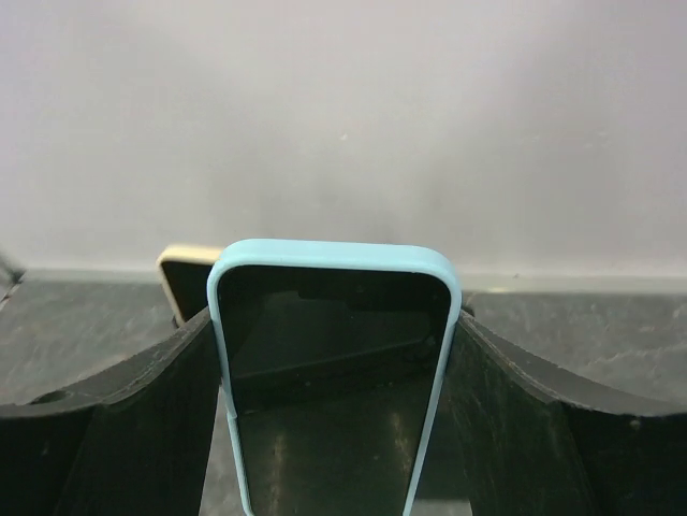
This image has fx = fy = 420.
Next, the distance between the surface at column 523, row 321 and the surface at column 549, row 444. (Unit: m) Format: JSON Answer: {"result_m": 0.427}
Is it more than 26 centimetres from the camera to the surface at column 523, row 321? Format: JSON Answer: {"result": true}
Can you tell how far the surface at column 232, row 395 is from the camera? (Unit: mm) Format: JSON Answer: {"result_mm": 145}
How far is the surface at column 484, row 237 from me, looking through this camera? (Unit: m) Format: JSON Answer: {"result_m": 0.481}
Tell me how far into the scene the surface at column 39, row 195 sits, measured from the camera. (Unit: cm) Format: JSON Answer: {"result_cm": 54.8}
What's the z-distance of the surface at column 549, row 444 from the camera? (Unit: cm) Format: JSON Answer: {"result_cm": 7.2}
